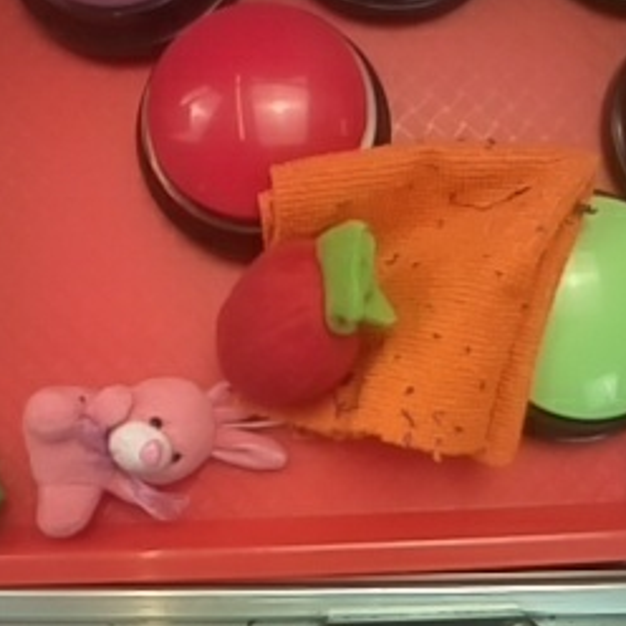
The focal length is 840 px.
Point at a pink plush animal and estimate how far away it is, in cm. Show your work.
Pixel: (119, 450)
Edge pixels: (30, 466), (252, 432)
Size in the image = √((252 - 30)² + (466 - 432)²) = 225 px
Real size ≈ 7.0 cm
Distance = focal length · real size / size in the image = 840 · 7.0 / 225 = 26.1 cm
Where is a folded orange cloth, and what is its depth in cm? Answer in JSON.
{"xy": [445, 291], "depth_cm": 23.4}
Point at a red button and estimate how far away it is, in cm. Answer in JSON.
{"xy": [253, 104], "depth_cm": 24.6}
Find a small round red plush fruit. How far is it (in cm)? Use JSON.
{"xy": [283, 329], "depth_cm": 23.5}
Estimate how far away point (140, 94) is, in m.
0.288
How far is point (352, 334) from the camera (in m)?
0.236
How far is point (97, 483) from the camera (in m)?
0.264
